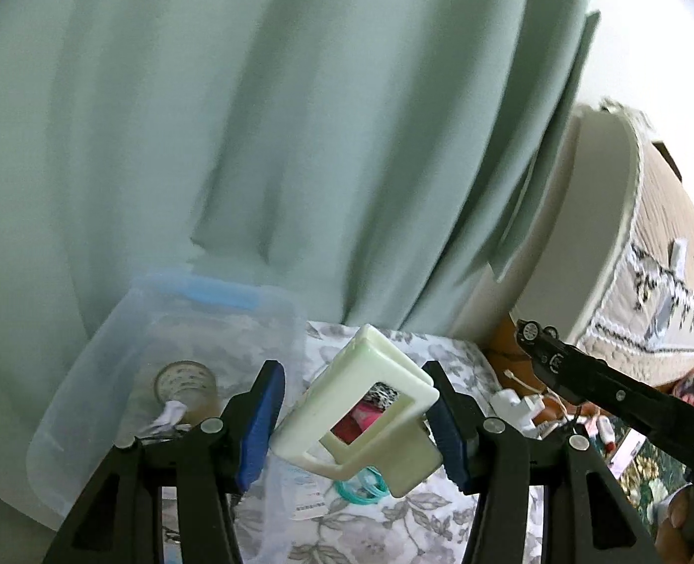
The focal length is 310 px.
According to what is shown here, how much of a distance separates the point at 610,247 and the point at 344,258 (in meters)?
0.445

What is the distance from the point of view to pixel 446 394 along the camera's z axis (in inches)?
3.47

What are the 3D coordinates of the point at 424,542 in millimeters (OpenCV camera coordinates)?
(93, 313, 258)

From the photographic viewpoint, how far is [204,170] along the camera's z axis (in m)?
0.392

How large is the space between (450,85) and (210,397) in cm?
50.4

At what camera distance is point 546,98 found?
314 millimetres

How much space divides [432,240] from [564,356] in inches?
13.41

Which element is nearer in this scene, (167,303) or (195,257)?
(167,303)

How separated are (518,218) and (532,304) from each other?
0.574 ft

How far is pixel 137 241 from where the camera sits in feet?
1.157

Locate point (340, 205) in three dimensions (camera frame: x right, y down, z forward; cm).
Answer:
(-1.0, -11.3, 44.3)

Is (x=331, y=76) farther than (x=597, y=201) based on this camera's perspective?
No

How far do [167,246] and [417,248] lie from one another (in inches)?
15.32

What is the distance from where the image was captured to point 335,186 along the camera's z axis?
415 millimetres

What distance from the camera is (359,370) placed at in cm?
8.4

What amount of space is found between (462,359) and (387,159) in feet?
1.356

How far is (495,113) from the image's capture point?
13.38 inches

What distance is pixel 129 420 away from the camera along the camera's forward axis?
0.299 m

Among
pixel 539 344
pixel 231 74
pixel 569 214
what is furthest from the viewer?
pixel 569 214

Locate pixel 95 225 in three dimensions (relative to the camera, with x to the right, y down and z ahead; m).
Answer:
(-0.347, -0.081, 0.309)

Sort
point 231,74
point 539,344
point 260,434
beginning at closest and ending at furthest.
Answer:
1. point 260,434
2. point 539,344
3. point 231,74

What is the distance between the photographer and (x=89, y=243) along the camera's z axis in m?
0.317
